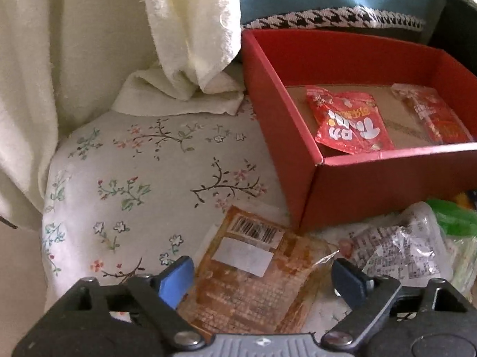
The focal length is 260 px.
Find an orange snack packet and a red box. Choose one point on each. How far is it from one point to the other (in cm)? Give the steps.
Orange snack packet: pixel (250, 273), depth ≈ 16.3 cm
Red box: pixel (416, 183), depth ≈ 15.1 cm
Gap across the image ≈ 12.6 cm
Depth gap = 16.3 − 15.1 = 1.2 cm
Total distance = √(gap across the image² + depth gap²) = √(12.6² + 1.2²) = 12.7 cm
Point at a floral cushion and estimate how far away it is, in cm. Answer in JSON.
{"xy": [139, 169], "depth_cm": 19.7}
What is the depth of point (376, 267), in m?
0.153
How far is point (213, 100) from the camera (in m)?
0.235
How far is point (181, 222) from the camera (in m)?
0.178
